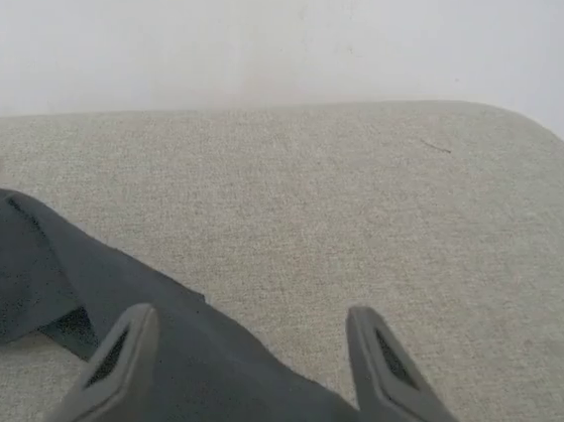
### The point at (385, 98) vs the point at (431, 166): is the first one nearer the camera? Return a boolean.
False

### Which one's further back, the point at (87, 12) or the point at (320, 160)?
point at (87, 12)

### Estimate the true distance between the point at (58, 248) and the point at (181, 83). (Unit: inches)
12.9

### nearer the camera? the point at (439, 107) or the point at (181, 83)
point at (439, 107)

